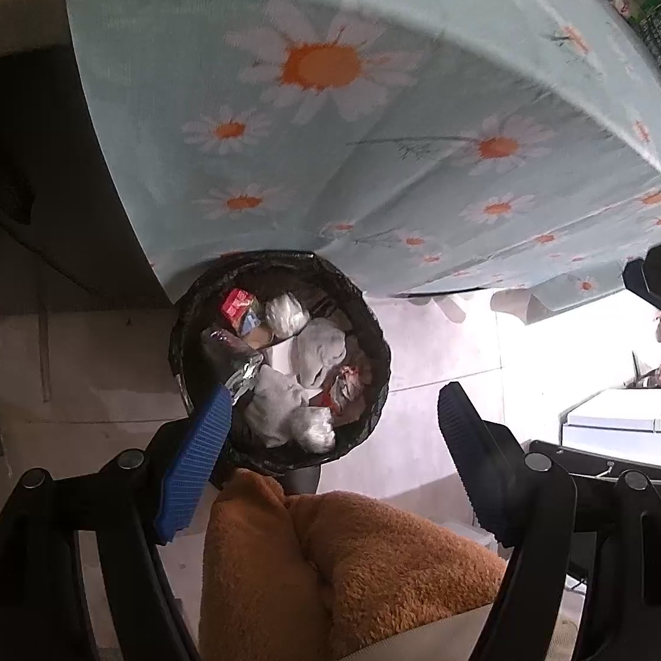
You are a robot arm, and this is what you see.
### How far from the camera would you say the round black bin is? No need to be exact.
It's 42 centimeters away.

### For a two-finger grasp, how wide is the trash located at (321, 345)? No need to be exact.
Something like 8 centimeters.

